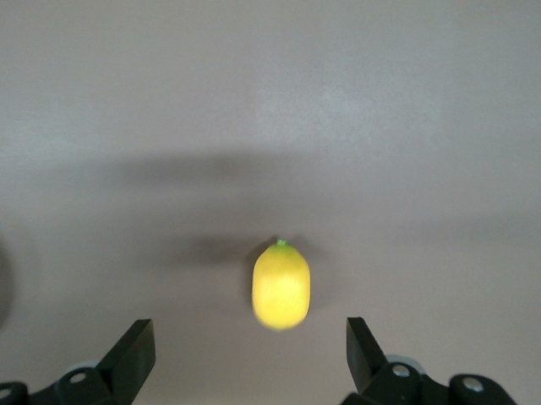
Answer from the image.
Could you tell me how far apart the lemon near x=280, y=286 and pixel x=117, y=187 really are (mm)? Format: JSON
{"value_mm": 205}
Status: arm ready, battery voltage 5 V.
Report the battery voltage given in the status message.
5 V
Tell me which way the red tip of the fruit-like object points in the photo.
The tip is green, not red, and it points toward the top of the photo.
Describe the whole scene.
A yellow, lemon-like object with a small green tip rests on a plain grey surface. Two black gripper fingers reach in from the bottom corners, and soft shadows fall across the surface.
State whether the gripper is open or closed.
It is open.
